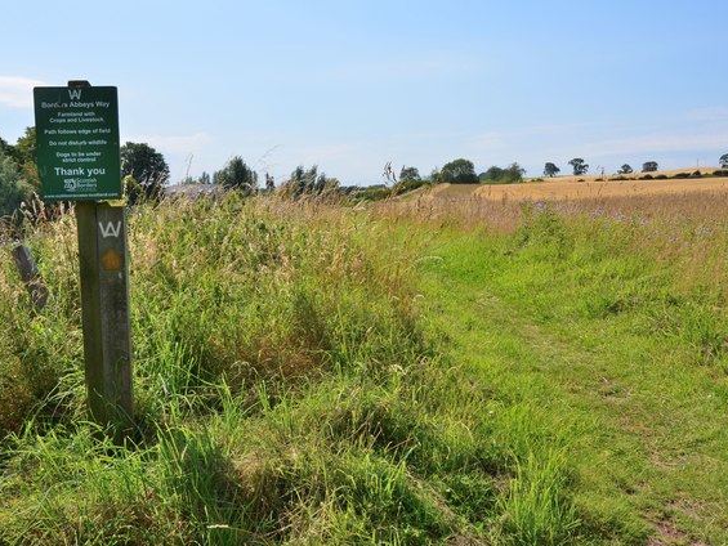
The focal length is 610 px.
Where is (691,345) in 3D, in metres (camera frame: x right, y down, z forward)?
(3.13, 0.70, 5.91)

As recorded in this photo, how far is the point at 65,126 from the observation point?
10.8 ft

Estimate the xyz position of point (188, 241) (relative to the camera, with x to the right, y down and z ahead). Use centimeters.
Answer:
(-177, -32, 607)

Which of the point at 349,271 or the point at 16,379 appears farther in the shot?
the point at 349,271

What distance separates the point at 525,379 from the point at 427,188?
4257mm

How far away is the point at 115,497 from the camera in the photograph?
262 centimetres

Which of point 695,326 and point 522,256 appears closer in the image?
point 695,326

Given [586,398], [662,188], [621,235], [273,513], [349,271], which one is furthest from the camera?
[662,188]

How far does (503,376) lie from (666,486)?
5.22 ft

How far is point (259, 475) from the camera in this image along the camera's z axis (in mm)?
2881

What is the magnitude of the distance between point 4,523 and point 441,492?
201 centimetres

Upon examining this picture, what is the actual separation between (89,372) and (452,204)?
12.2 m

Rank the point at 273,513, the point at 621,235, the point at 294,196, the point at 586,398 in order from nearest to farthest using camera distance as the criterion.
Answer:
the point at 273,513
the point at 586,398
the point at 294,196
the point at 621,235

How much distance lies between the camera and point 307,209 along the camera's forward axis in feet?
24.1

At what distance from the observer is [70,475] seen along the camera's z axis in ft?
9.50

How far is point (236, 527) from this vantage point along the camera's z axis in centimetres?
264

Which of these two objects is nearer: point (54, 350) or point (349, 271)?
point (54, 350)

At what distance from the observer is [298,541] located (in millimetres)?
2620

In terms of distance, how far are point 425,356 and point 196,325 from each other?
6.08 feet

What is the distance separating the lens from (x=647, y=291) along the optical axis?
286 inches

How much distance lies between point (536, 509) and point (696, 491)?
1.26m

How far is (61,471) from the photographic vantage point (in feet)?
9.42

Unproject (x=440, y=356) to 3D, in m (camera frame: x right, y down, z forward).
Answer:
(0.61, 0.67, 4.89)
